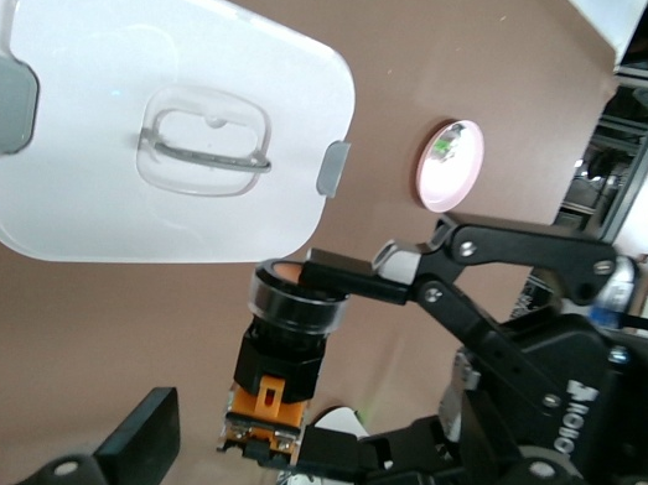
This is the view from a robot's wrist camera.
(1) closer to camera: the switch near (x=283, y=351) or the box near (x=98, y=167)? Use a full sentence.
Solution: Of the switch near (x=283, y=351) and the box near (x=98, y=167), the lower depth value goes to the switch.
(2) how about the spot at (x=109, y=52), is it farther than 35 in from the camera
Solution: no
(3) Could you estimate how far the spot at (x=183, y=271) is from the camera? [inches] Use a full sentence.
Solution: The camera's distance to the spot at (x=183, y=271) comes out to 26.0 in.
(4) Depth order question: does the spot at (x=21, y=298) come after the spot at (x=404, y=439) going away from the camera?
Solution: yes
